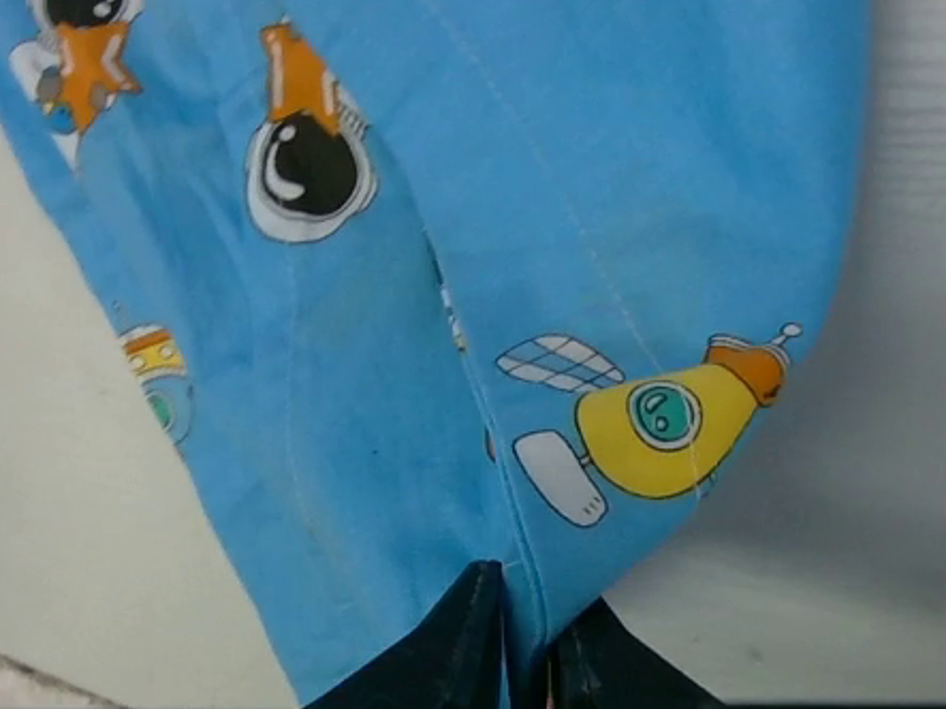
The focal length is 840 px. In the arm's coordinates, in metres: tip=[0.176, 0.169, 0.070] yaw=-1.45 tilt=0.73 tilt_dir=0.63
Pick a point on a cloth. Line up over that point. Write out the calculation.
Cloth: pixel (455, 242)
Where the gripper would land: (637, 485)
Offset right in the image ~ -0.034 m
Offset up in the image ~ 0.059 m
Image right, in the arm's axes = (cos(yaw), sin(yaw)) = (cos(-1.45), sin(-1.45)) = (0.121, -0.993)
Image up, in the arm's axes = (-sin(yaw), cos(yaw)) = (0.993, 0.121)
Move = offset right * image right + offset up * image up = -0.034 * (0.121, -0.993) + 0.059 * (0.993, 0.121) = (0.054, 0.041) m
Goal = tip + move = (0.176, 0.169) + (0.054, 0.041) = (0.230, 0.210) m
Distance to move = sqrt(0.054**2 + 0.041**2) = 0.068 m
Lined up before moving (within 0.02 m)? 0.068 >= 0.02, so no
